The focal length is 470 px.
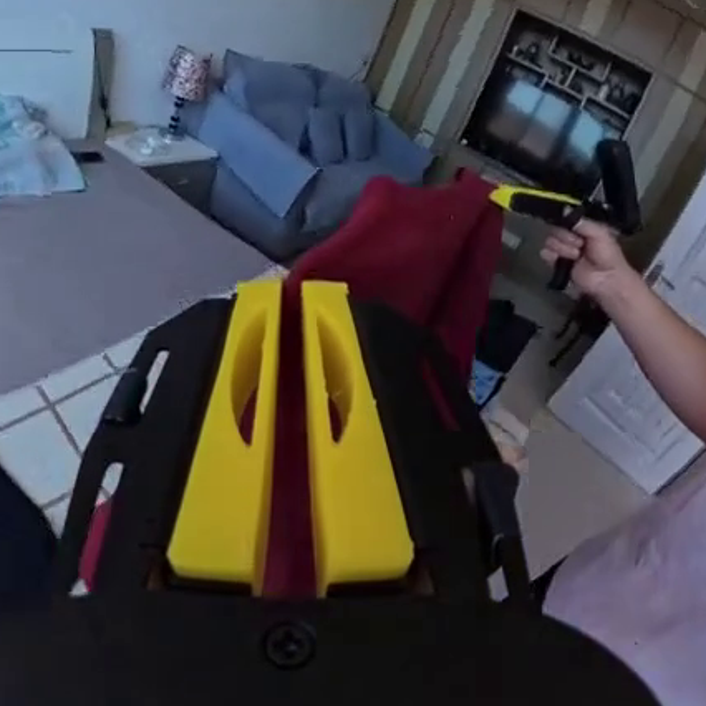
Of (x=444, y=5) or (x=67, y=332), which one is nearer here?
(x=67, y=332)

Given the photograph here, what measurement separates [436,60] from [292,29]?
81.96 inches

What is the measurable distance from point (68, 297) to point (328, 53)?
4020 millimetres

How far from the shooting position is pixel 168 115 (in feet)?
9.458

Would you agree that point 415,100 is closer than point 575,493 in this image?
No

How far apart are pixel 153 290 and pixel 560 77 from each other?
5102 mm

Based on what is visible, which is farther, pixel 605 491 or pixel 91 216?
pixel 605 491

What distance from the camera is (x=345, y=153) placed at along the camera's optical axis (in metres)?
4.222

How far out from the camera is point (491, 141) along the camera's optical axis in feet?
16.397

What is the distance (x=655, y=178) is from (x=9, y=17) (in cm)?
584.7

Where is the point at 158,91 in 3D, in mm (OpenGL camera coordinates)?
(-1319, 1804, -2688)

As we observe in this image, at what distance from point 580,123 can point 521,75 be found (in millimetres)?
869

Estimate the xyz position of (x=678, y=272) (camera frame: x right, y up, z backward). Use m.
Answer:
(2.279, 0.466, -2.807)

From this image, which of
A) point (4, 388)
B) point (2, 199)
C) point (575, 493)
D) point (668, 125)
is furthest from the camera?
point (668, 125)

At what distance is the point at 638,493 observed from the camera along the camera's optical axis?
324.3 centimetres

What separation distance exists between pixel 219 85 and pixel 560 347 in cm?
386.0

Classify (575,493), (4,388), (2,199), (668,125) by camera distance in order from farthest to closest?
1. (668,125)
2. (575,493)
3. (2,199)
4. (4,388)

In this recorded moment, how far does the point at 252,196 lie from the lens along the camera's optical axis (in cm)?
295.3

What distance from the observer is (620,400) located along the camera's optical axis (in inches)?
127.65

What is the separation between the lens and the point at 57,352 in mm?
1207

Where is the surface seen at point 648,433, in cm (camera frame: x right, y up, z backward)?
(225.7, -65.8, -320.5)

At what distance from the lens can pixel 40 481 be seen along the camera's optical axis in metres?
0.919

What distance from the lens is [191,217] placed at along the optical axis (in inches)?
81.57
